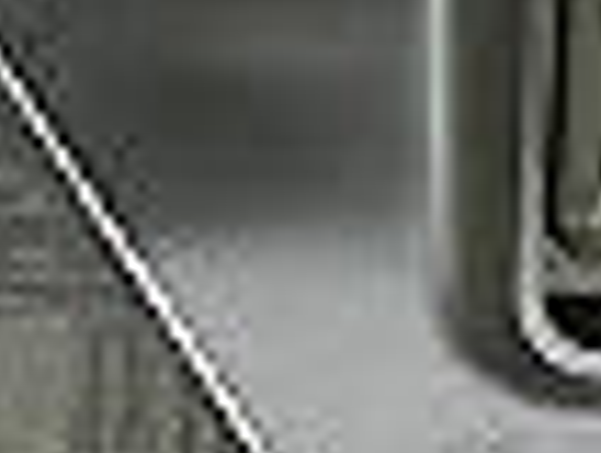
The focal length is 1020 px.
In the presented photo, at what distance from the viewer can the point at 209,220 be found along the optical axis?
386mm

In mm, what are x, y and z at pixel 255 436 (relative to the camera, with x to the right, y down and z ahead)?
(-17, 80, 397)

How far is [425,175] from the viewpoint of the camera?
39.8 centimetres

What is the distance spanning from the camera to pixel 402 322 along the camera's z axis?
0.403 meters

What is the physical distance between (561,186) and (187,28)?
0.150 meters

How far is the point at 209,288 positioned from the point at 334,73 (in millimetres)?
94

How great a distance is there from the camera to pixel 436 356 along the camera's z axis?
0.407m

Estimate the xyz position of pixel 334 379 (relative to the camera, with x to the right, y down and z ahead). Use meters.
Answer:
(0.014, 0.059, 0.402)

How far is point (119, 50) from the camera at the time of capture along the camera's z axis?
0.374m

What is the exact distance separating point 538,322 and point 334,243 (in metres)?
0.084

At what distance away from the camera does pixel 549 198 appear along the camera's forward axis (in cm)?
37.5

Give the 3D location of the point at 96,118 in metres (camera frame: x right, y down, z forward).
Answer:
(-0.074, -0.040, 0.376)

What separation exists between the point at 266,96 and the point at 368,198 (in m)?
0.056

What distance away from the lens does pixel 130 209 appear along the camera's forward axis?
0.381 meters

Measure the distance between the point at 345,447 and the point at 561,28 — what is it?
0.182m

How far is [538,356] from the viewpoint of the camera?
41.2 cm

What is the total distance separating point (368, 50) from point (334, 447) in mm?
155

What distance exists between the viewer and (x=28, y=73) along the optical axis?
370 millimetres
